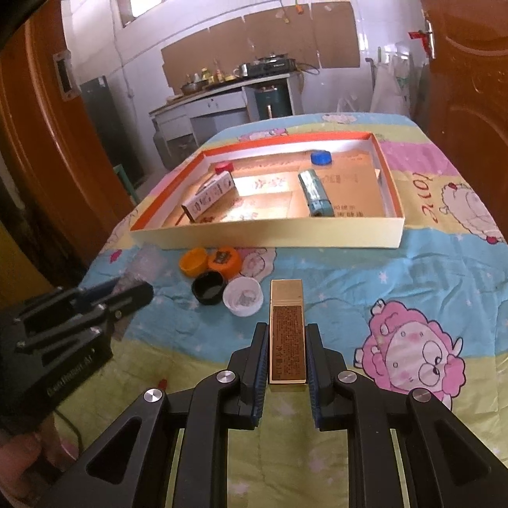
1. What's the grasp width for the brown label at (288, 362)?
1.5 cm
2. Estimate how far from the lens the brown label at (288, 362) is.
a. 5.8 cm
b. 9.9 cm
b.
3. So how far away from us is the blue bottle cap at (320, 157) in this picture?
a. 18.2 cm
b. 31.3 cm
b.
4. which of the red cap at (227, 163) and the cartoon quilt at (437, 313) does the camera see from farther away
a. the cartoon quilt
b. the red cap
b.
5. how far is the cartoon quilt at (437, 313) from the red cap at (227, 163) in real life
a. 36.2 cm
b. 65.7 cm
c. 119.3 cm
a.
